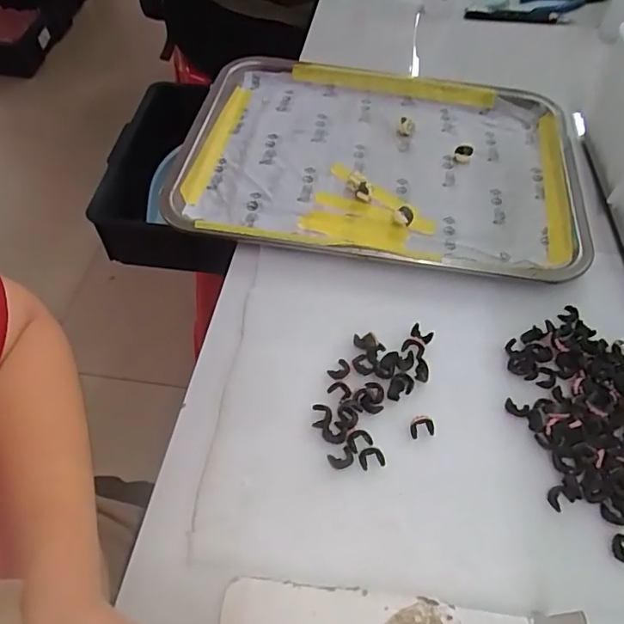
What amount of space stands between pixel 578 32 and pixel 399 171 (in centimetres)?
38.1

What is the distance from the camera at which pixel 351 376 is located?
1.179 ft

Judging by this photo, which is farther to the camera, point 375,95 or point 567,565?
point 375,95

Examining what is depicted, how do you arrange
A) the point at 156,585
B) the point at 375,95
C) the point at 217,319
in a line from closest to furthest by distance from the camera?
1. the point at 156,585
2. the point at 217,319
3. the point at 375,95

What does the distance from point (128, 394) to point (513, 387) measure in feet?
3.40

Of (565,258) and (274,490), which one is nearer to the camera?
(274,490)

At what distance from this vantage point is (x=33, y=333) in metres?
0.32

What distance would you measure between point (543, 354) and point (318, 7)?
0.55m

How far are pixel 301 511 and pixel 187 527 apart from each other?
2.62 inches

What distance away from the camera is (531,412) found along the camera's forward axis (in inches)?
13.74

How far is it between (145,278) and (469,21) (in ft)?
3.29

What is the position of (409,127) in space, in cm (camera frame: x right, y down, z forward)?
(9.6, -18.1, 51.8)

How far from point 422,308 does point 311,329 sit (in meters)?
0.08

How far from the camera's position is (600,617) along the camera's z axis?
0.29 meters

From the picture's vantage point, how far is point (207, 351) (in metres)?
0.37

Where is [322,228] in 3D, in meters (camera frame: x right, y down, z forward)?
(0.009, -0.071, 0.449)

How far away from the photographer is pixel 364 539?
1.001ft

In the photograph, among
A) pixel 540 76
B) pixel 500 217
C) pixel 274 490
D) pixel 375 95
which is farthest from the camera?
pixel 540 76

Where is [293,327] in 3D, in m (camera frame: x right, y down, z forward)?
(-0.013, 0.011, 0.383)

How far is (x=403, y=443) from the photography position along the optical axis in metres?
0.34

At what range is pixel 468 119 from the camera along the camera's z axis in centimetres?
54.6

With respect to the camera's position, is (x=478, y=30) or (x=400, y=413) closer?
(x=400, y=413)

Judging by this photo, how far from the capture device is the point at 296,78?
56.1 centimetres
